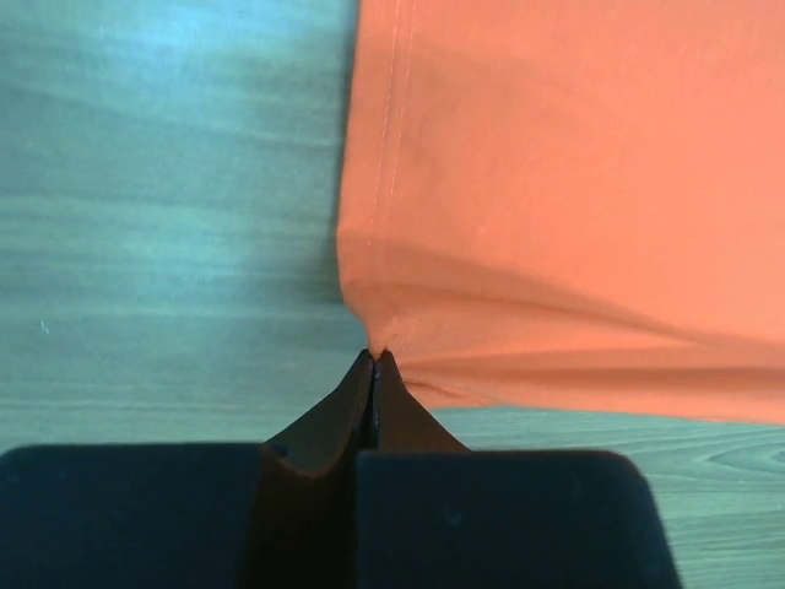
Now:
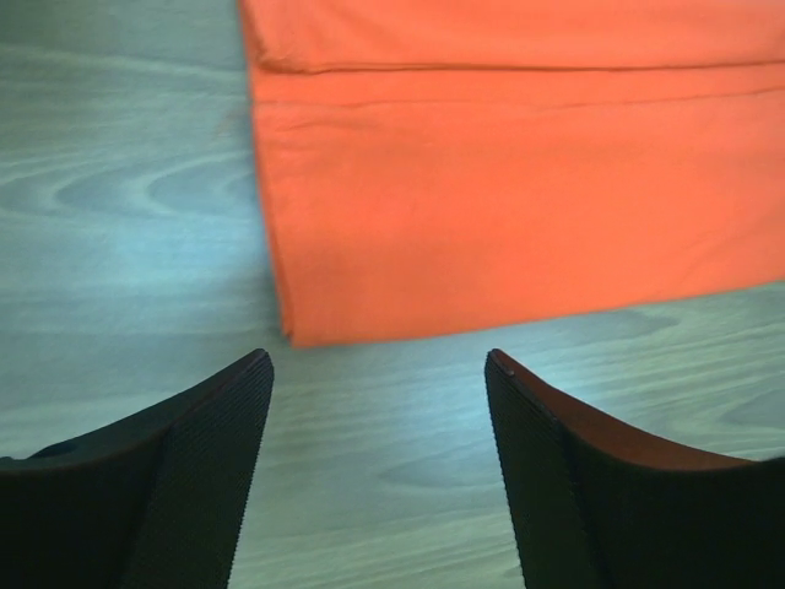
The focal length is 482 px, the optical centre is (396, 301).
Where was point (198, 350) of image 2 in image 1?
[258, 161]
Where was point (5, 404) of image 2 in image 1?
[6, 187]
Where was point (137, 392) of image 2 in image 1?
[177, 203]
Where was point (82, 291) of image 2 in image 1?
[106, 44]
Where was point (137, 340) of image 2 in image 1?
[180, 133]
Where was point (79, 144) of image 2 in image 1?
out of view
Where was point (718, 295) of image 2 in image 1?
out of view
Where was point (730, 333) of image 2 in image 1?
out of view
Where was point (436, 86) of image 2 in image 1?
out of view
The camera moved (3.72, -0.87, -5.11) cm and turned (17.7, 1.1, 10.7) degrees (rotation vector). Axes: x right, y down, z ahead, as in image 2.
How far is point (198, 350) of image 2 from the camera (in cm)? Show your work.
Same point in image 1: (258, 161)
Lens distortion: small
Corrected for the turn = (258, 161) rotated by (-17.7, -1.1, -10.7) degrees = (243, 340)
Disparity in x = 243 − 198 = 45 px
Pixels from centre = 243 − 396 = -153 px
Depth = (focal length × move right − pixels from centre × move ahead) ÷ disparity = (482 × 3.72 − (-153) × (-5.11)) ÷ 45 = (1793.04 − 781.83) ÷ 45 = 1011.21 ÷ 45 = 22.5 cm
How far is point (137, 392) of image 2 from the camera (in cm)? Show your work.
Same point in image 1: (177, 203)
Lens distortion: small
Corrected for the turn = (177, 203) rotated by (-17.7, -1.1, -10.7) degrees = (166, 396)
Disparity in x = 166 − 137 = 29 px
Pixels from centre = 166 − 396 = -230 px
Depth = (focal length × move right − pixels from centre × move ahead) ÷ disparity = (482 × 3.72 − (-230) × (-5.11)) ÷ 29 = (1793.04 − 1175.3) ÷ 29 = 617.74 ÷ 29 = 21.3 cm
